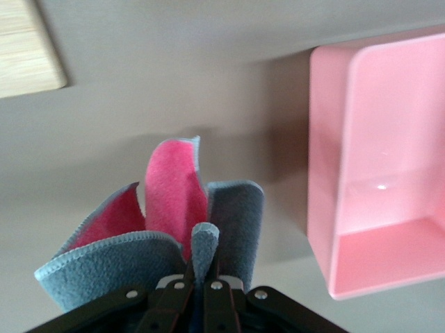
Prompt: What depth would a depth sensor at the camera report for the cloth near column 168, row 222? Tell me briefly.
Response: Looks like 0.181 metres.

Prompt: Work out how far the spot at pixel column 44, row 313 is from the camera's viewpoint. Tell me briefly.
Response: 0.442 metres, roughly.

Prompt: Estimate the real-world distance between the spot at pixel column 127, row 313 and the cloth near column 168, row 222. Tell me briefly.
Response: 0.081 metres or so.

Prompt: Give me the range from the camera to the spot at pixel column 318, row 285. Tell me briefly.
Response: The camera is 0.510 metres from the spot at pixel column 318, row 285.

Prompt: Does the spot at pixel column 105, row 176 or the spot at pixel column 127, row 313 sit farther from the camera? Tell me briefly.
Response: My answer is the spot at pixel column 105, row 176.

Prompt: From this vantage point, how far off is the spot at pixel column 253, row 146? Tell me briefly.
Response: Close to 0.347 metres.

Prompt: How far are the spot at pixel column 243, row 137 and the spot at pixel column 253, row 146 from each other? Tell me briefly.
Response: It's about 0.020 metres.

Prompt: Estimate depth: the spot at pixel column 238, row 133. Tell me briefly.
Response: The camera is 0.336 metres from the spot at pixel column 238, row 133.

